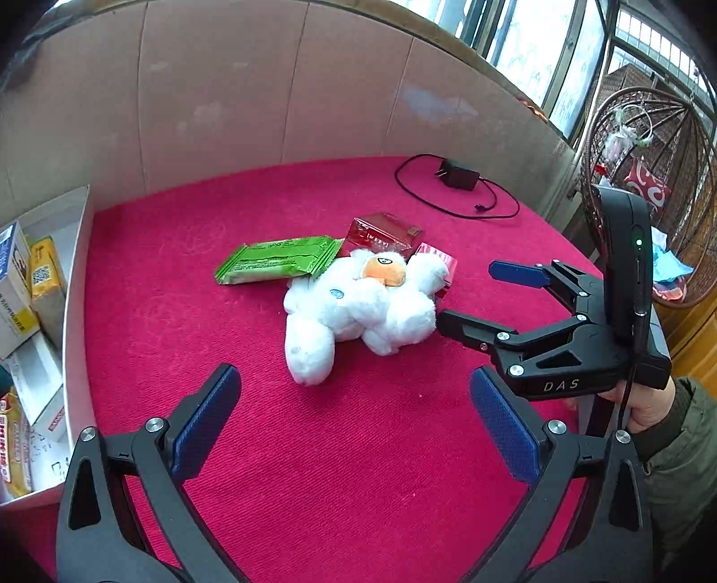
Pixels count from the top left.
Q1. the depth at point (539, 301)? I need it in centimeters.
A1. Approx. 28.0 cm.

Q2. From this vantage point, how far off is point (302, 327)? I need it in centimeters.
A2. Approx. 15.1 cm.

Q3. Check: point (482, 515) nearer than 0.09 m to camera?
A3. No.

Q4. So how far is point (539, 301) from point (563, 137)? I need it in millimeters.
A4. Approx. 1659 mm.

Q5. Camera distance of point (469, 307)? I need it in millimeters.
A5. Approx. 245 mm.

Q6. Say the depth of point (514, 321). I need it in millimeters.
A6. Approx. 246 mm.

